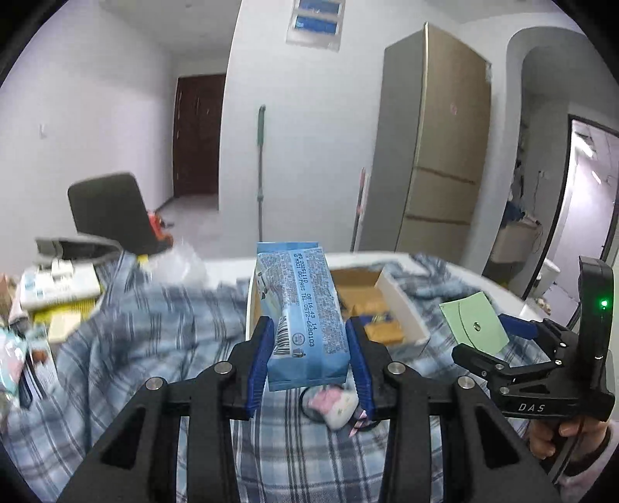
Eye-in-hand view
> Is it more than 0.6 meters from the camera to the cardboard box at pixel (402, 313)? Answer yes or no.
no
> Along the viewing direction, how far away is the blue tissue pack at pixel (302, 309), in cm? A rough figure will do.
about 12 centimeters
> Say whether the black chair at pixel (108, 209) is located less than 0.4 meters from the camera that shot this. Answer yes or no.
no
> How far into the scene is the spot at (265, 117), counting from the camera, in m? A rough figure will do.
about 1.15 meters
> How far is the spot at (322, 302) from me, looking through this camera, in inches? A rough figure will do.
about 5 inches
